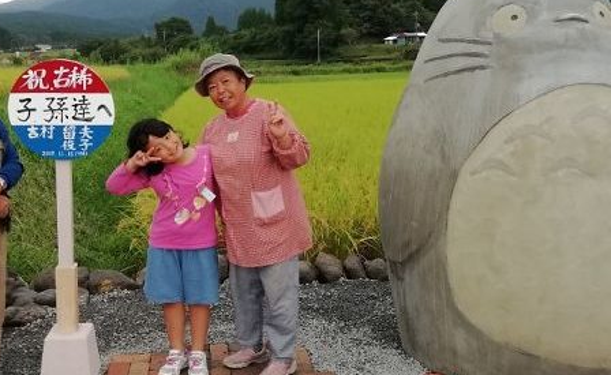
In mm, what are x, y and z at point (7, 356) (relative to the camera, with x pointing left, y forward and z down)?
(1492, 3804, 847)

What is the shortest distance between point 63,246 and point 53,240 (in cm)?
288

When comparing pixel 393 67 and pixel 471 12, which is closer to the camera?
pixel 471 12

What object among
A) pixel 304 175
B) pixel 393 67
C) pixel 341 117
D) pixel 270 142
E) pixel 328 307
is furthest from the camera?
pixel 393 67

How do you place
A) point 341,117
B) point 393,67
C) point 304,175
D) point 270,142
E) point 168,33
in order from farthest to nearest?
1. point 168,33
2. point 393,67
3. point 341,117
4. point 304,175
5. point 270,142

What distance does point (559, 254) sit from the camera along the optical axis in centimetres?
316

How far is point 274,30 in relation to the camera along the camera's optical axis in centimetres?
3650

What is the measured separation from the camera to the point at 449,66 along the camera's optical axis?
3340 mm

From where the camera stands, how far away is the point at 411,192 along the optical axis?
337 centimetres

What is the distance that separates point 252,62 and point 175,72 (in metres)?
7.03

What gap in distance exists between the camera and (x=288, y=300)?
338 centimetres

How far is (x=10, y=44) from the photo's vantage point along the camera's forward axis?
53.8 meters

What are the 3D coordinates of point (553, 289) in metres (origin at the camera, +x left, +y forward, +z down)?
(-1.00, 3.19, 0.41)

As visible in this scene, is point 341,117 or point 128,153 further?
point 341,117

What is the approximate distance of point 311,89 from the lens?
16.2 metres

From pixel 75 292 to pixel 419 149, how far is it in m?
1.72

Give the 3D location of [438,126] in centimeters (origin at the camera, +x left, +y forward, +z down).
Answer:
(-57, 330, -26)

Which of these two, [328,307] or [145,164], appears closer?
[145,164]

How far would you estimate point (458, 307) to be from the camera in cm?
334

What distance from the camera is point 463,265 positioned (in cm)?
327

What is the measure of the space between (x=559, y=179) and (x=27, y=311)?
9.73 ft

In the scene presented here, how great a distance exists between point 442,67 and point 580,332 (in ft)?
4.07

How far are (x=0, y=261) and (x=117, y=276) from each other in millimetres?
1636
